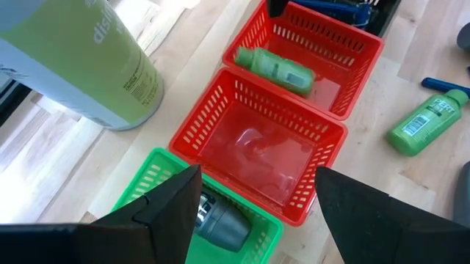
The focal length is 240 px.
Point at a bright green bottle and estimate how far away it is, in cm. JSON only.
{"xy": [275, 67], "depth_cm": 29.1}
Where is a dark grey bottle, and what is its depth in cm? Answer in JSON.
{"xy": [221, 223], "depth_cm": 23.5}
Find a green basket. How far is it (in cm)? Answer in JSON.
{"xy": [153, 171], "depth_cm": 25.2}
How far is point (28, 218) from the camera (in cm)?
29.3
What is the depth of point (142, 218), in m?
0.060
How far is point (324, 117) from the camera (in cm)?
24.1
